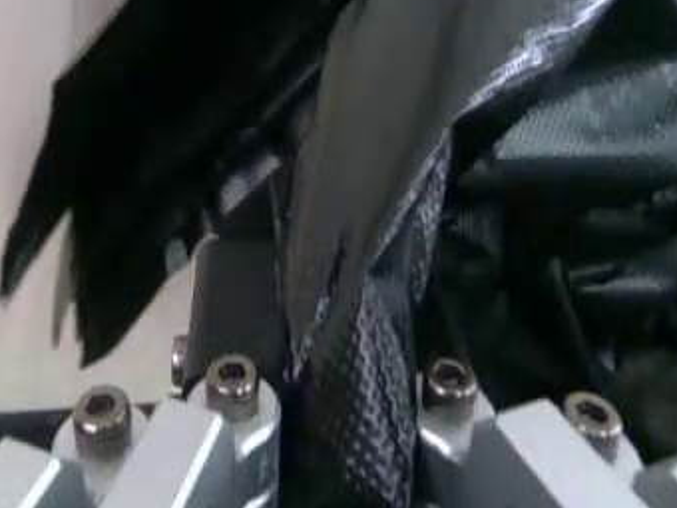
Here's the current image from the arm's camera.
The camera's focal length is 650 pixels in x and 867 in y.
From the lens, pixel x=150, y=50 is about 9.7 in away.
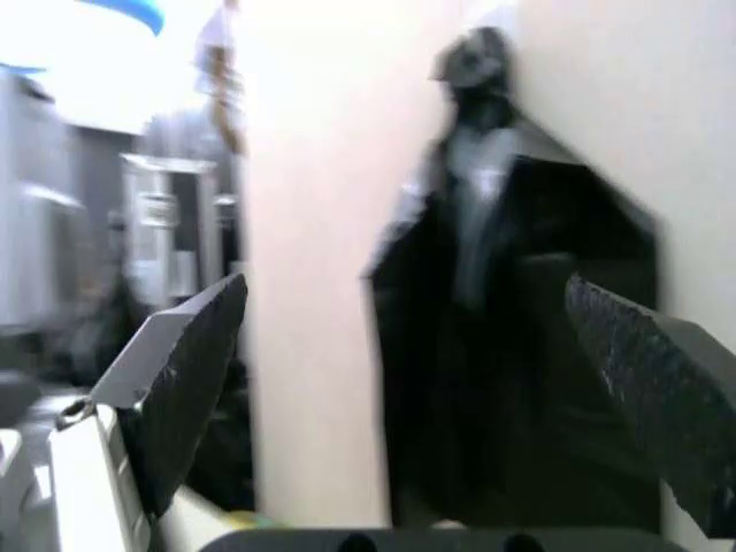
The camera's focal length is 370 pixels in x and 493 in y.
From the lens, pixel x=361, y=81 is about 21.6 in away.
